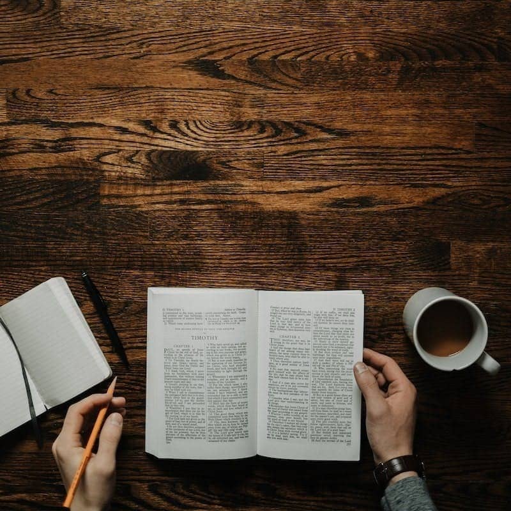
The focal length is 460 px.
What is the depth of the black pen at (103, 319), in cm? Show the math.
Opposite edges: (83, 270), (128, 366)
Physical span parallel to the image plane: about 19.4 cm
Apparent span = sqrt((128 - 83)^2 + (366 - 270)^2) = 106 px
Distance = focal length * physical span / apparent span = 460 * 19.4 / 106 = 84.2 cm
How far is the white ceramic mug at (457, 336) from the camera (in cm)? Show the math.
Opposite edges: (404, 329), (488, 329)
Physical span parallel to the image plane: about 13.8 cm
Apparent span = 488 - 404 = 84 px
Distance = focal length * physical span / apparent span = 460 * 13.8 / 84 = 75.6 cm
